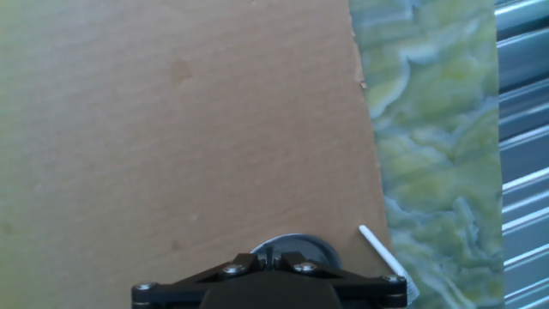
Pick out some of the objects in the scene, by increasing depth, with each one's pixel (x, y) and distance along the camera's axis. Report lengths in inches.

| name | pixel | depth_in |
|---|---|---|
| white stick | [395, 265] | 9.2 |
| dark metal bowl | [314, 248] | 10.7 |

